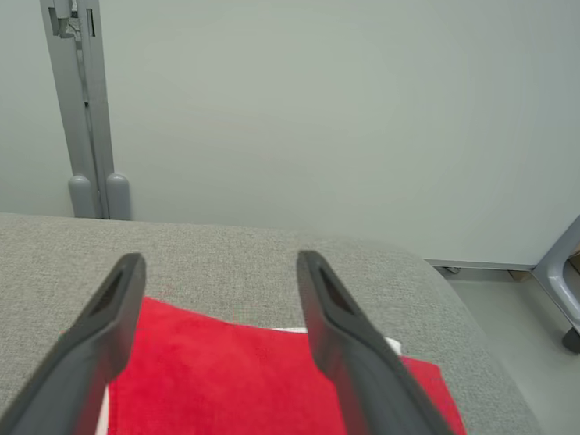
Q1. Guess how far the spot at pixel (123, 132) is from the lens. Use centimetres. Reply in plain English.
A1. The spot at pixel (123, 132) sits 55.8 cm from the camera.

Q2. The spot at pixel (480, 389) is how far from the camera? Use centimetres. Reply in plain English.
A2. From the lens, the spot at pixel (480, 389) is about 31.0 cm away.

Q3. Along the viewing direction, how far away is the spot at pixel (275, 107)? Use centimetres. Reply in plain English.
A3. The distance from the camera to the spot at pixel (275, 107) is 57.1 cm.

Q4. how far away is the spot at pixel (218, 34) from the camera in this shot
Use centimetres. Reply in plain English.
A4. Measured from the camera, the spot at pixel (218, 34) is 49.7 cm away.

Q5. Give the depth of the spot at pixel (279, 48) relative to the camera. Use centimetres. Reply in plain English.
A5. The camera sees the spot at pixel (279, 48) at a depth of 51.7 cm.

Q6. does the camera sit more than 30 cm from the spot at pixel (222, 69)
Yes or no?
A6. yes

